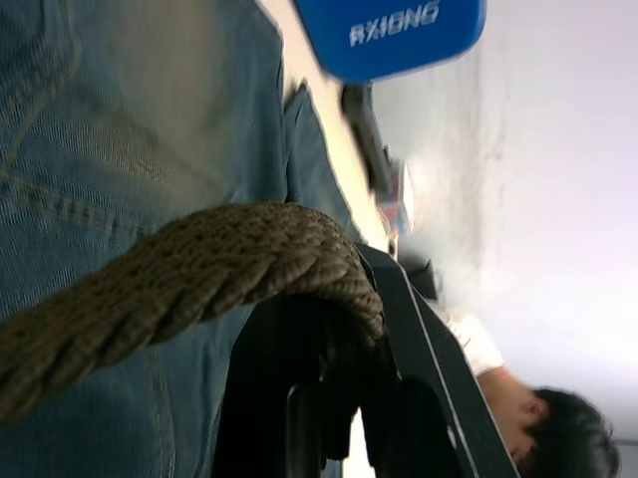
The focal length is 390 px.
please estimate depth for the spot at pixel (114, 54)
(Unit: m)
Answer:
Its depth is about 0.177 m.
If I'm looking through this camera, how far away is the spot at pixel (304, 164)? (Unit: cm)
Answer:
The depth is 37.0 cm.
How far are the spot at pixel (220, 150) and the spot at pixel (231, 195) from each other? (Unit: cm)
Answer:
Straight line: 3.0 cm.
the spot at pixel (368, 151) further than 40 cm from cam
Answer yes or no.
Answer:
yes
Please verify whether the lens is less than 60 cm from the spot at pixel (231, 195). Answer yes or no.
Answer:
yes
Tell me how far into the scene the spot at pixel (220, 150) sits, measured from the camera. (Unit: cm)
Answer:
Looks like 25.6 cm.
